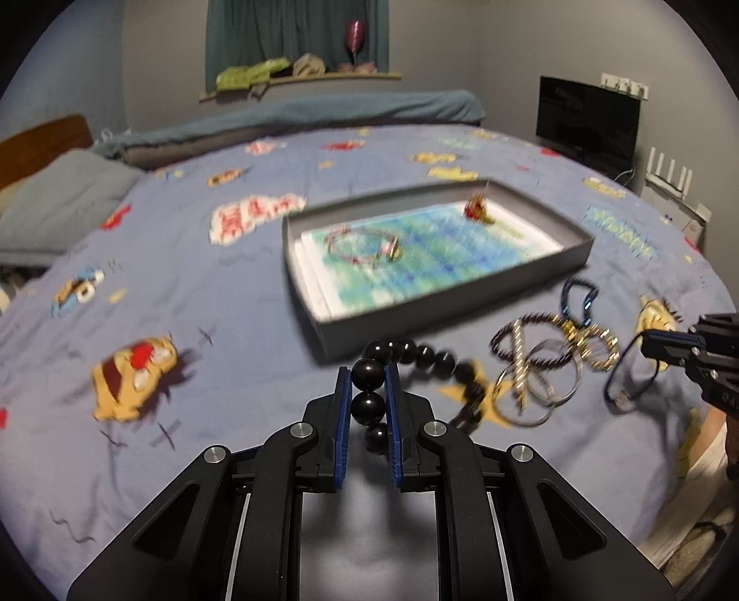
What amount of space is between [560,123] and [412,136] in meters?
1.166

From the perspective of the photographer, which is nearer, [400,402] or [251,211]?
[400,402]

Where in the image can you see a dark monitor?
(587, 120)

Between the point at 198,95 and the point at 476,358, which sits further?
the point at 198,95

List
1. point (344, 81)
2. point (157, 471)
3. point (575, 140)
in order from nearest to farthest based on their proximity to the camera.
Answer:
1. point (157, 471)
2. point (575, 140)
3. point (344, 81)

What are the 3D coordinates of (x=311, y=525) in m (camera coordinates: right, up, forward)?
(-0.029, -0.107, 0.107)

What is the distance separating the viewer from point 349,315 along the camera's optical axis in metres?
0.167

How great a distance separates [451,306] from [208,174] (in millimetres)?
732

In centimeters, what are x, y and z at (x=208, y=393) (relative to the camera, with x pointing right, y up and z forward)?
(-10.7, -5.8, 16.0)

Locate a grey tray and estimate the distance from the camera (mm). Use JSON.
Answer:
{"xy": [462, 301], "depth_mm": 194}

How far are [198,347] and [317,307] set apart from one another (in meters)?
0.104

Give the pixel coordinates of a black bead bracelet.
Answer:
(425,356)

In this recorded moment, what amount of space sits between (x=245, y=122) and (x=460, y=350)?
1.158 m

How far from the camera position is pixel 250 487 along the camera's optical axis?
0.064 meters

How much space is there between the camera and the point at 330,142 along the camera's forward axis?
775mm

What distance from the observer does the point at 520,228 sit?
308 millimetres

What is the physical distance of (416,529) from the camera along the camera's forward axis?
0.347 feet

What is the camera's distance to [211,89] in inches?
55.13

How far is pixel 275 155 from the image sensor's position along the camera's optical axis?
69.2 centimetres

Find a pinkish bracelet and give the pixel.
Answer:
(365, 245)

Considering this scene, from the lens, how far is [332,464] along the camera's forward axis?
0.068m
